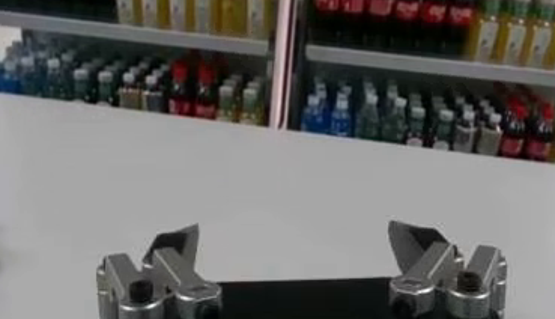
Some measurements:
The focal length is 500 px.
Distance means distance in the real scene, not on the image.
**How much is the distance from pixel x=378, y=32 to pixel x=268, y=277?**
Just about 112.8 cm.

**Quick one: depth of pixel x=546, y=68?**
It's roughly 131.1 cm from the lens.

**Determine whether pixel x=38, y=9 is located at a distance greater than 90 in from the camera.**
no

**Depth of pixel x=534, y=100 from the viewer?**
It's 143.5 cm away.

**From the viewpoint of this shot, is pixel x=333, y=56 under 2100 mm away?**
yes

